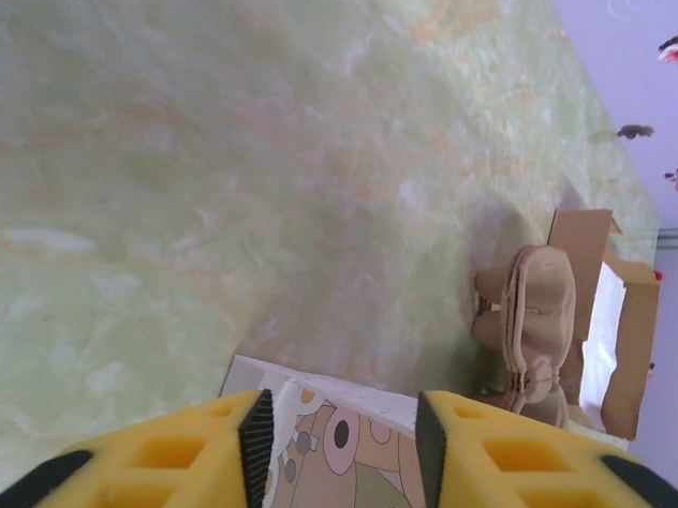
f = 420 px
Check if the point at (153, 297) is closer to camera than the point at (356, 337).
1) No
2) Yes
2)
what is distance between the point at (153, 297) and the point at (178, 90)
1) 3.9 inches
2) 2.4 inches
1)
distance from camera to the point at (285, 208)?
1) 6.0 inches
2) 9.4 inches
2)
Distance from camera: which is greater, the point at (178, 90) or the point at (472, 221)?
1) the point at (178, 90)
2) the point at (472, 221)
2)
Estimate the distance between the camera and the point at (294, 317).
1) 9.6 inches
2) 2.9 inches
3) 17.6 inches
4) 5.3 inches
1)
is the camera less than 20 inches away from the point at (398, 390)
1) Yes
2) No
1)
